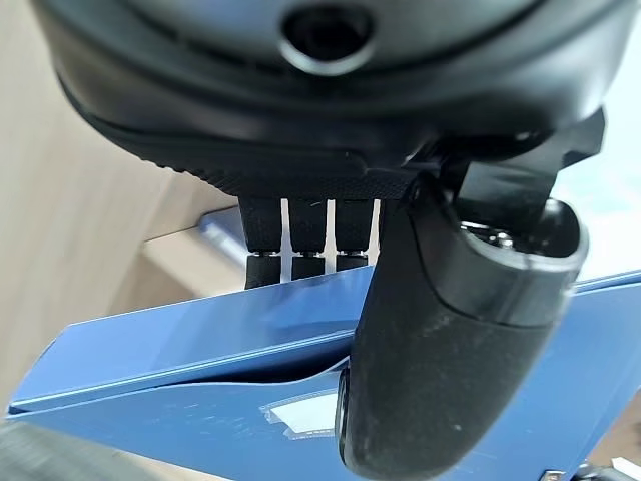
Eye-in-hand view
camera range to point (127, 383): 10.6 cm.
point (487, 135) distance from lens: 5.0 cm.
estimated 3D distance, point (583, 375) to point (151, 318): 18.7 cm.
